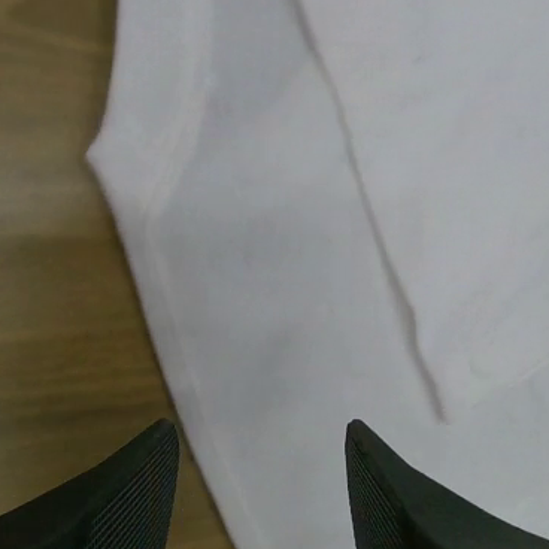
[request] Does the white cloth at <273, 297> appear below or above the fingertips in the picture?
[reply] above
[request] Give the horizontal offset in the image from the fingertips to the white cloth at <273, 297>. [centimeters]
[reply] right by 0.3 centimetres
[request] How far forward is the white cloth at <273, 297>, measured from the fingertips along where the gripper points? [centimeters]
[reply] 7.0 centimetres
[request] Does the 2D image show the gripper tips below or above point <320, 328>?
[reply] below
